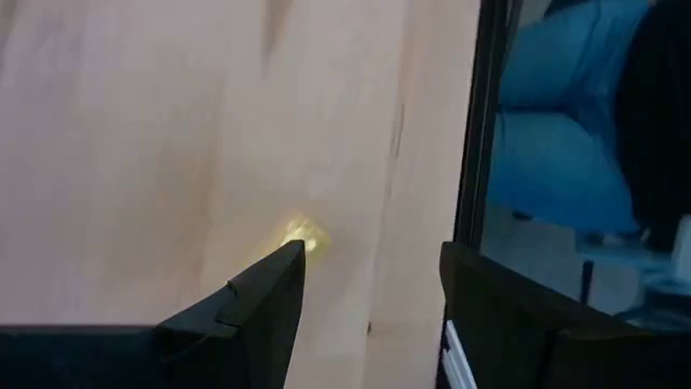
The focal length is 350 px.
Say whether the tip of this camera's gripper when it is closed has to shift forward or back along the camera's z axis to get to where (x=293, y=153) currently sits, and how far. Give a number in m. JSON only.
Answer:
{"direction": "forward", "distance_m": 0.063}

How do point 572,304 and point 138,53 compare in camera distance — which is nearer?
point 572,304

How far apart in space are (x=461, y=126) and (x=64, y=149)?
19.9 cm

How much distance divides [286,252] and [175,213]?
0.276 ft

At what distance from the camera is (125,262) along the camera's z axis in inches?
5.76

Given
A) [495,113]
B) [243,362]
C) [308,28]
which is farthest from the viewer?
[495,113]

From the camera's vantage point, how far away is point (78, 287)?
140 millimetres

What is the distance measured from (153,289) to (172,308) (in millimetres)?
12

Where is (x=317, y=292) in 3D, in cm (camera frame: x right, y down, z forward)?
(-1.6, 5.0, 18.3)

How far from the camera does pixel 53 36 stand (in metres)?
0.132

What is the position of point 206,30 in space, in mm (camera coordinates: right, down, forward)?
(-62, -74, 153)

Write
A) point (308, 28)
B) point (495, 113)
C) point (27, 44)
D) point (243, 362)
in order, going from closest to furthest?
1. point (243, 362)
2. point (27, 44)
3. point (308, 28)
4. point (495, 113)

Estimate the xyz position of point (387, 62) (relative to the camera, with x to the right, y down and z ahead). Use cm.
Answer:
(2.2, -7.4, 19.1)

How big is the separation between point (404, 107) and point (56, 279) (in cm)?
18.0

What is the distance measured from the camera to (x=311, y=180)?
0.178 meters

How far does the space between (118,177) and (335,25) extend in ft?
0.407

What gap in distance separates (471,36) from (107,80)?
0.195 metres

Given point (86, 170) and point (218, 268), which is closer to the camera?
point (86, 170)

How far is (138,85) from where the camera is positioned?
144 millimetres

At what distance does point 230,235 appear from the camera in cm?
16.3

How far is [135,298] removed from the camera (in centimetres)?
14.9

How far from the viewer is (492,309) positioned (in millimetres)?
78

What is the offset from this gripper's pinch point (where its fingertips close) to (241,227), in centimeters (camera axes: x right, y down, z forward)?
(-6.0, -0.5, 5.6)

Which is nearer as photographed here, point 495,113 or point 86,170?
point 86,170

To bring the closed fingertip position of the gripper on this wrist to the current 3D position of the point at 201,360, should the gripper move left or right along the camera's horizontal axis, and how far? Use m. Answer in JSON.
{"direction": "left", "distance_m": 0.028}

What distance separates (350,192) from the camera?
0.187 m

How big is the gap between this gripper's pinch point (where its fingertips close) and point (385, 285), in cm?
9.6
